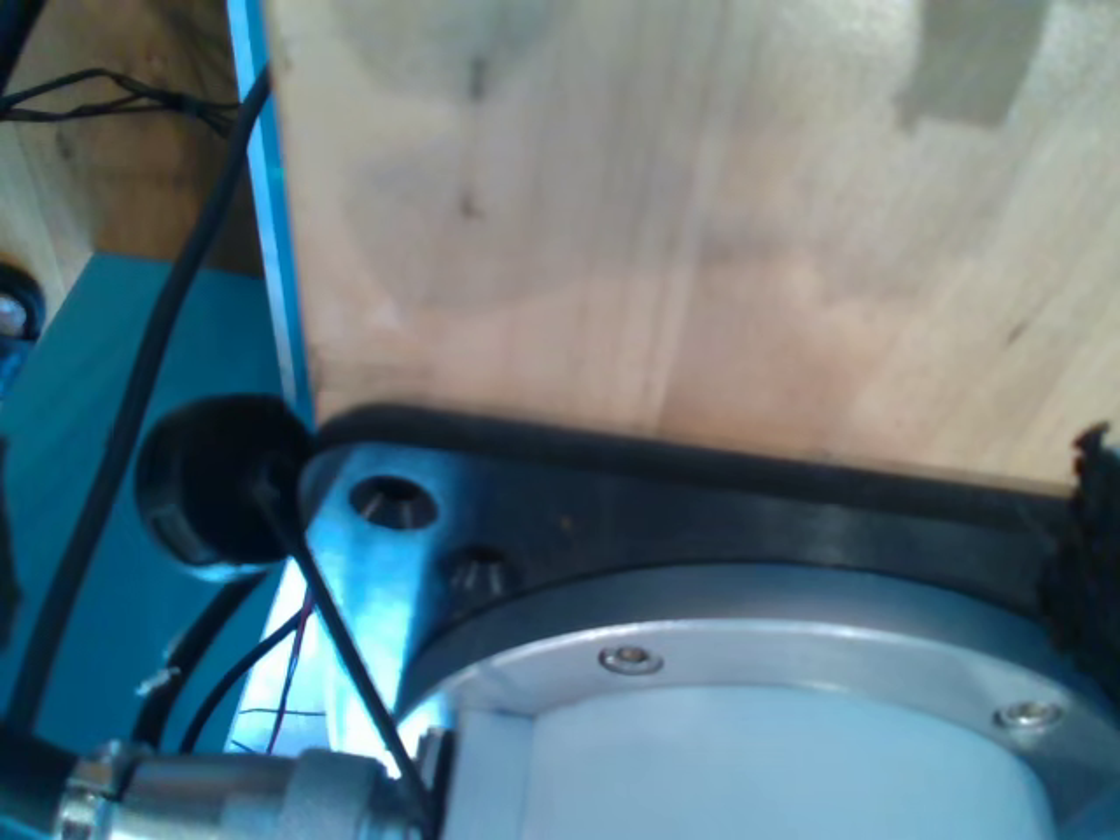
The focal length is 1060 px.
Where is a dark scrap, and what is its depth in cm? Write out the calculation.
Pixel: (1096, 525)
Opposite edges: (1078, 436), (1078, 662)
Size in the image = 662 - 436 = 226 px
Actual size ≈ 2.7 cm
Depth = focal length * actual size / size in the image = 1060 * 2.7 / 226 = 12.7 cm
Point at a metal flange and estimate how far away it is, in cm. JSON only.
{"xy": [735, 653], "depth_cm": 13.9}
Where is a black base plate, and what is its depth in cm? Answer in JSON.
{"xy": [702, 499], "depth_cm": 13.2}
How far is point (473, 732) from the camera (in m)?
0.153
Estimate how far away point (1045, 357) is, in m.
0.116
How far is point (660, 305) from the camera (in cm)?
11.6
